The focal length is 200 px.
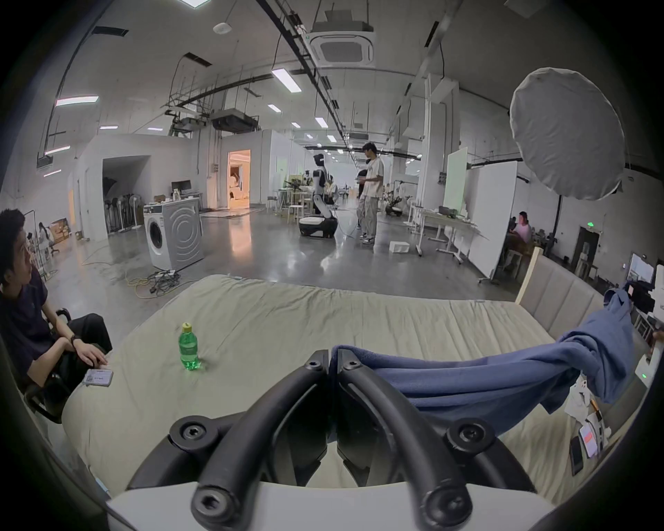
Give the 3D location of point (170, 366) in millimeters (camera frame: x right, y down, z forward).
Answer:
(-513, 318, 432)

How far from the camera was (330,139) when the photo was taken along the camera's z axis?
6638 mm

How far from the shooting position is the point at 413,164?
630.5 cm

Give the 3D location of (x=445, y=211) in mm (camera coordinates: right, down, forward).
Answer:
(2111, -1030, 3194)

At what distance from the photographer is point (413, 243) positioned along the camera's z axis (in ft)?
12.96

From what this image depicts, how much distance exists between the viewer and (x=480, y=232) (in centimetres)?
269.9

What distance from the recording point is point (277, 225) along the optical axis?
177.34 inches

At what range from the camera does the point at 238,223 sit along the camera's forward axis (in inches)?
182.07

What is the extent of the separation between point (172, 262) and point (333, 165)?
643.2 cm

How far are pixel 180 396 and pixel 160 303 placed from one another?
1.54 meters

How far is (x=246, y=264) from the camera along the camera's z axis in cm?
236.5

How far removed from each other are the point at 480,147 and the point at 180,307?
8.01m

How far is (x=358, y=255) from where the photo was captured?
2995 millimetres

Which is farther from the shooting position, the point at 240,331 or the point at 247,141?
the point at 247,141

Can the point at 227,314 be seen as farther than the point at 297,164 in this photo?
No

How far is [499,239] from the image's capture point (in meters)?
2.10

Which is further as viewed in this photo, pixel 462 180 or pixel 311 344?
pixel 462 180

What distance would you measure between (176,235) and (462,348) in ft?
8.89

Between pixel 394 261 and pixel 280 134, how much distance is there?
6.46 m

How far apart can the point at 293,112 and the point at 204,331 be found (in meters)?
7.95

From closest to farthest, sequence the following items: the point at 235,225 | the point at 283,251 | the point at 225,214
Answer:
1. the point at 283,251
2. the point at 235,225
3. the point at 225,214

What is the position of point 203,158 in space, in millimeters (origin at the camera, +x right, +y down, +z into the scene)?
(-4570, -3829, 5361)

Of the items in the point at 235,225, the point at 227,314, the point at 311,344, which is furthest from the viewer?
the point at 235,225
